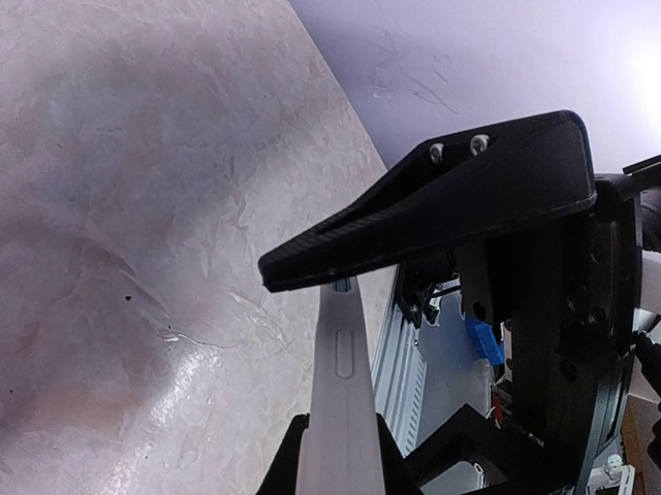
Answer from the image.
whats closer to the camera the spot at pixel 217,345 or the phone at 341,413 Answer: the phone at 341,413
